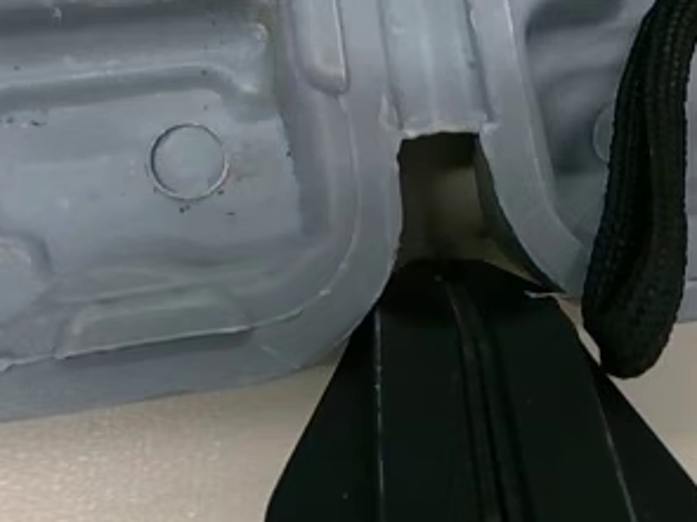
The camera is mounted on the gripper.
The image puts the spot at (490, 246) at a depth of 92 mm.
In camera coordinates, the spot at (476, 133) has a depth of 84 mm.
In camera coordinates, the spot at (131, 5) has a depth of 89 mm.
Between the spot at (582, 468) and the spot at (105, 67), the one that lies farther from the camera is the spot at (105, 67).
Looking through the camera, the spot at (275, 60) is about 91 mm away.
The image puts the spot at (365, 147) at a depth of 84 mm.
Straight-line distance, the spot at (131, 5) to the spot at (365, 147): 27 mm.
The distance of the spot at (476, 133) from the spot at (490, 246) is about 13 mm.
